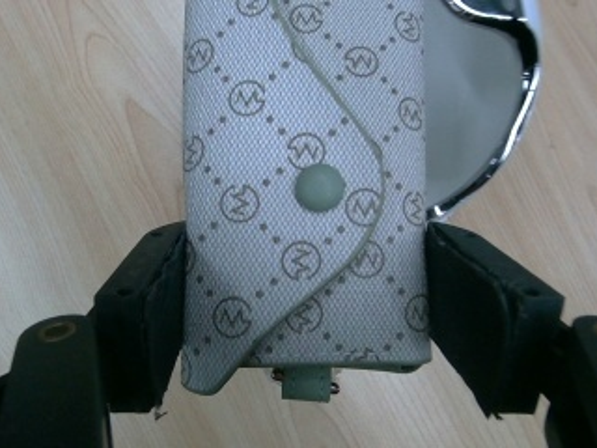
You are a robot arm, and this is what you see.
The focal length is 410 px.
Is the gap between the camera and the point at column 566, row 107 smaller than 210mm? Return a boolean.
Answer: false
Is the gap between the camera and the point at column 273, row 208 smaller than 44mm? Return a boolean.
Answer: false
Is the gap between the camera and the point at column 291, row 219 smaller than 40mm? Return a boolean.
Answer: false
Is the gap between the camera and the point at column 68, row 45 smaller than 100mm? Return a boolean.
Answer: false
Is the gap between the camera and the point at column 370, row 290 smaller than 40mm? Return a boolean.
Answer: false
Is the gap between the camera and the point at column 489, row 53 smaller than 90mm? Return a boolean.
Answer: false
